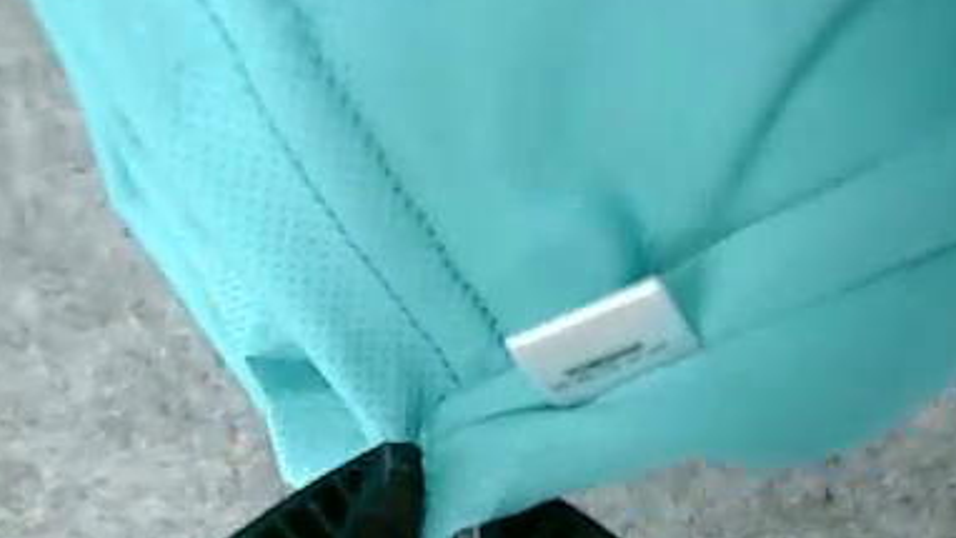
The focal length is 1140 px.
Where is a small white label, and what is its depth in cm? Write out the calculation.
Location: (596, 341)
Edges: (528, 377), (678, 313)
Size in the image = √((678 − 528)² + (377 − 313)²) = 163 px
True size ≈ 1.8 cm
Depth = focal length × true size / size in the image = 1140 × 1.8 / 163 = 12.6 cm
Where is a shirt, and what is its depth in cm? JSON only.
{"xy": [704, 36], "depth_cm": 11.4}
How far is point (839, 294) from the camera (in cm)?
12.6
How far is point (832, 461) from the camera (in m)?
0.15
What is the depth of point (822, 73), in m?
0.12
